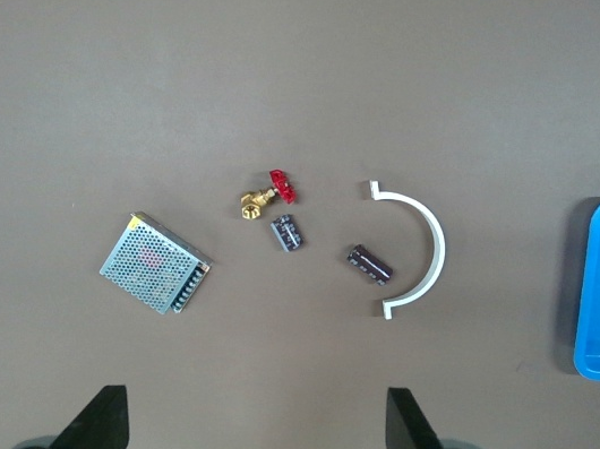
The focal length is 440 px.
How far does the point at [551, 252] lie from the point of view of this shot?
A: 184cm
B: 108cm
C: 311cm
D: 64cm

D

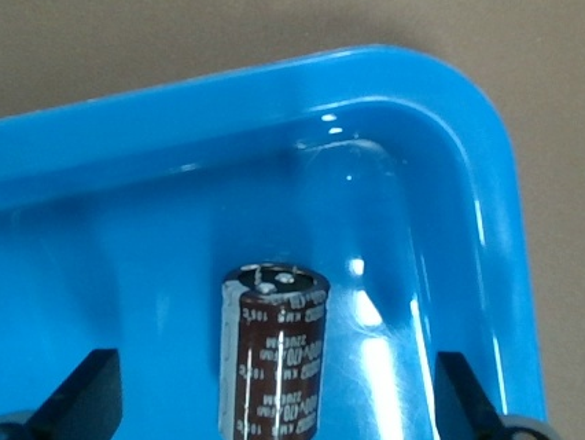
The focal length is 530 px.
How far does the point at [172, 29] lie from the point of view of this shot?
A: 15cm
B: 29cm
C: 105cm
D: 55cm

A

